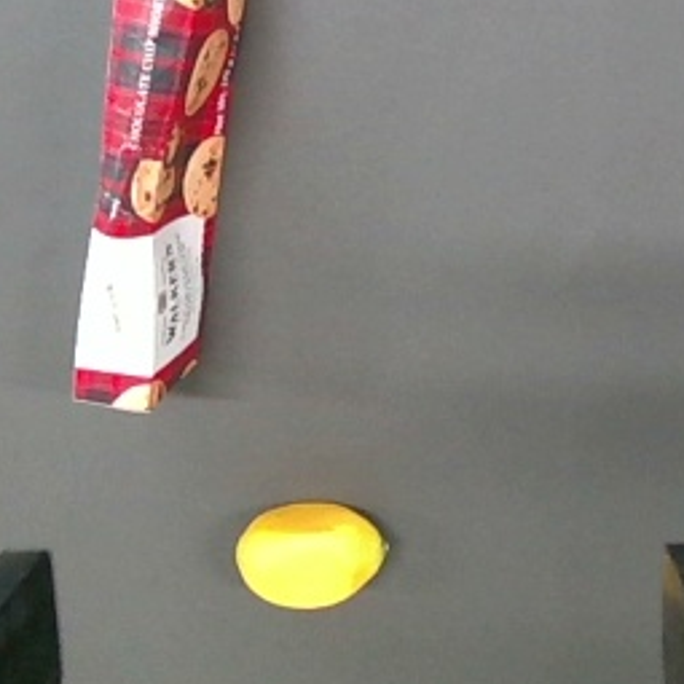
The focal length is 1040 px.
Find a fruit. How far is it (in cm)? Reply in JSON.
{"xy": [312, 551], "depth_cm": 56.7}
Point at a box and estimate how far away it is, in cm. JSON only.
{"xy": [159, 167], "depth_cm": 48.9}
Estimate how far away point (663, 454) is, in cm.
59.9
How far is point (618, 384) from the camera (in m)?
0.589
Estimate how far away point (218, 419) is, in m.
0.590
